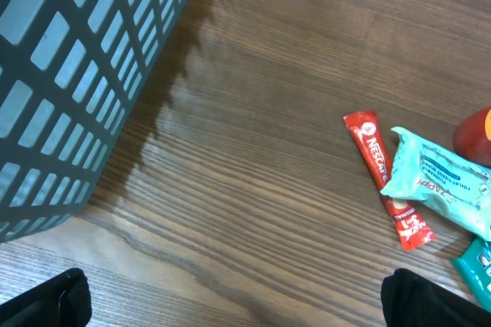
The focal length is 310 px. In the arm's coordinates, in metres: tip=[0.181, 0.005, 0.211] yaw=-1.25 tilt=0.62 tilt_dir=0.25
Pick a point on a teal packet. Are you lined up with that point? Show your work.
Teal packet: pixel (436, 178)
Spot straight below the gripper: (228, 243)
Error right in the picture ≈ 0.200 m
Error up in the picture ≈ 0.064 m
Picture right, in the arm's axes = (cos(yaw), sin(yaw)) = (cos(-1.25), sin(-1.25)) = (0.315, -0.949)
Picture up, in the arm's axes = (-sin(yaw), cos(yaw)) = (0.949, 0.315)
Move = error right * picture right + error up * picture up = 0.200 * (0.315, -0.949) + 0.064 * (0.949, 0.315) = (0.124, -0.170) m
New position = tip + move = (0.181, 0.005) + (0.124, -0.170) = (0.305, -0.165) m
Distance to move = sqrt(0.124^2 + (-0.170)^2) = 0.210 m
Lined up (within 0.02 m)? 0.210 >= 0.02, so no
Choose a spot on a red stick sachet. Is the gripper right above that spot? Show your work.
Red stick sachet: pixel (415, 231)
Spot straight below the gripper: (228, 243)
Error right in the picture ≈ 0.189 m
Error up in the picture ≈ 0.012 m
Picture right, in the arm's axes = (cos(yaw), sin(yaw)) = (cos(-1.25), sin(-1.25)) = (0.315, -0.949)
Picture up, in the arm's axes = (-sin(yaw), cos(yaw)) = (0.949, 0.315)
Move = error right * picture right + error up * picture up = 0.189 * (0.315, -0.949) + 0.012 * (0.949, 0.315) = (0.071, -0.176) m
New position = tip + move = (0.181, 0.005) + (0.071, -0.176) = (0.252, -0.171) m
Distance to move = sqrt(0.071^2 + (-0.176)^2) = 0.190 m
Lined up (within 0.02 m)? 0.190 >= 0.02, so no
